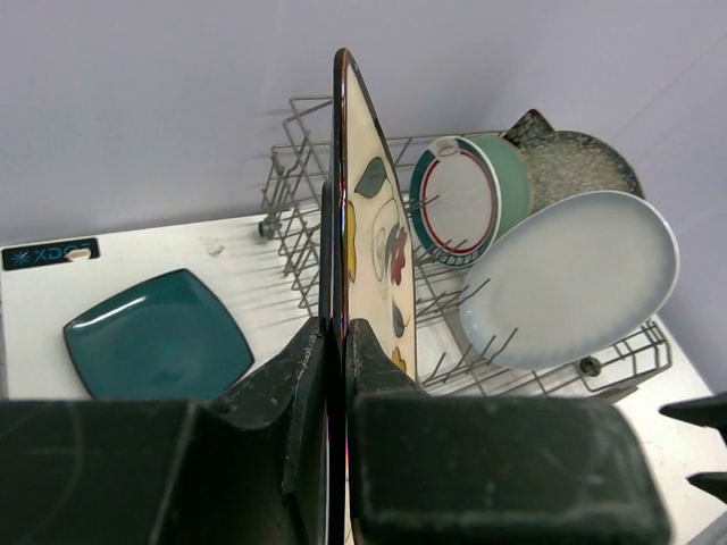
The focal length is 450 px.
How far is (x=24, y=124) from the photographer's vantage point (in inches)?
17.45

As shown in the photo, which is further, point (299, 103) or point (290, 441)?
point (299, 103)

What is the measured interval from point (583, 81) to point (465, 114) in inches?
9.10

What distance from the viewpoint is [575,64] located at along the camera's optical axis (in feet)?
2.322

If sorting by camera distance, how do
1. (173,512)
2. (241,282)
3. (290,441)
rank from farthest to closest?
(241,282) → (290,441) → (173,512)

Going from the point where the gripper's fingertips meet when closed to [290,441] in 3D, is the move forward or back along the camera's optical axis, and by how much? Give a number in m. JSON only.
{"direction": "back", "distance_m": 0.086}

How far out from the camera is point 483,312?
0.683 meters

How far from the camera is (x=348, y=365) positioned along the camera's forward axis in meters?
0.100

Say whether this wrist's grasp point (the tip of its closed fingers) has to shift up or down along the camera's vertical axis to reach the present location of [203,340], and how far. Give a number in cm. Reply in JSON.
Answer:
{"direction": "down", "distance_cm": 6.6}

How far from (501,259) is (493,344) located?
0.423 ft

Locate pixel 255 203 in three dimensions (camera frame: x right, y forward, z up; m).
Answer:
(-0.159, 0.711, 0.116)

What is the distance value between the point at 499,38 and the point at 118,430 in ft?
2.256

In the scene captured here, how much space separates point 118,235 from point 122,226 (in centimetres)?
1.4

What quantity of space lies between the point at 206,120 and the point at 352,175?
437 mm

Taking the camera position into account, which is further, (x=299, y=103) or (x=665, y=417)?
(x=665, y=417)

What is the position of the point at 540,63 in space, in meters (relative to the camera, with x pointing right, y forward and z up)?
(0.283, 0.676, 0.327)

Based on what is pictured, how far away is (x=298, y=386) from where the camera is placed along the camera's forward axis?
87 mm

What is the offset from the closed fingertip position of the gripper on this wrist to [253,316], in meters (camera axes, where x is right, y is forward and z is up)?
(-0.139, 0.489, -0.040)

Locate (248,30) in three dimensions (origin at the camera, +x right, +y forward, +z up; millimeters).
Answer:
(-109, 450, 251)

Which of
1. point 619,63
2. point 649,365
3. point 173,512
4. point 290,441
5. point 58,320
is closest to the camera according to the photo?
point 173,512

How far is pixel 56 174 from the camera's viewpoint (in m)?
0.511

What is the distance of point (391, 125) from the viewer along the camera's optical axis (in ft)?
2.194

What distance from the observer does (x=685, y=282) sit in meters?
0.917

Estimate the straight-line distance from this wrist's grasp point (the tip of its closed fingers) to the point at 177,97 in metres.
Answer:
0.443

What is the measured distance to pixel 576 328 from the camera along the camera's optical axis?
0.580 metres

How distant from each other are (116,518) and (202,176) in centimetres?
63.4

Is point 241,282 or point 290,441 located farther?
point 241,282
